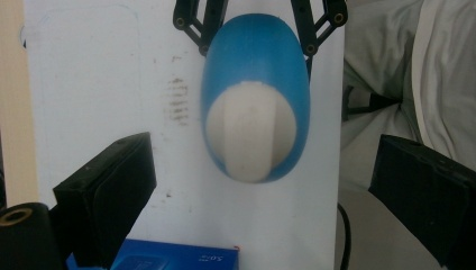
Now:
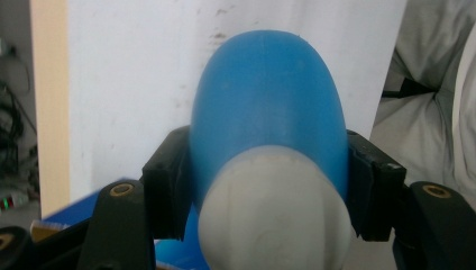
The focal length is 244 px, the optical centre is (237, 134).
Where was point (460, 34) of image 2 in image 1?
[405, 47]
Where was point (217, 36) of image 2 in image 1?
[174, 81]
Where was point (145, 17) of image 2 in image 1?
[105, 73]
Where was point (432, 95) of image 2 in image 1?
[397, 105]
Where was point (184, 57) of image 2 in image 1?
[146, 105]
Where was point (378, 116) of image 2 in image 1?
[350, 133]
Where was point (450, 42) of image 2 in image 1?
[399, 55]
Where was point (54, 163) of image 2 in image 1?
hidden
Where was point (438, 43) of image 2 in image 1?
[388, 58]
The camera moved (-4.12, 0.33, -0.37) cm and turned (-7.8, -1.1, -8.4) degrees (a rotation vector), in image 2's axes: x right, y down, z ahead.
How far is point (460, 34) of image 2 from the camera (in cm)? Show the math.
Same point in image 1: (405, 47)
Lens distortion: small
With the camera's turn undone = (405, 47) rotated by (7.8, 1.1, 8.4) degrees = (436, 34)
Shift in x = 436 - 460 = -24 px
Pixels from centre = 436 - 237 = 199 px
Depth = (focal length * move right - pixels from centre * move ahead) / shift = (244 * (-4.12) - 199 * (-0.37)) / (-24) = (-1005.28 - (-73.63)) / (-24) = -931.65 / (-24) = 38.8 cm
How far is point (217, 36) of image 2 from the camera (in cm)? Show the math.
Same point in image 1: (174, 81)
Lens distortion: small
With the camera's turn undone = (174, 81) rotated by (7.8, 1.1, 8.4) degrees = (188, 37)
Shift in x = 188 - 217 = -29 px
Pixels from centre = 188 - 237 = -49 px
Depth = (focal length * move right - pixels from centre * move ahead) / shift = (244 * (-4.12) - (-49) * (-0.37)) / (-29) = (-1005.28 - 18.13) / (-29) = -1023.41 / (-29) = 35.3 cm
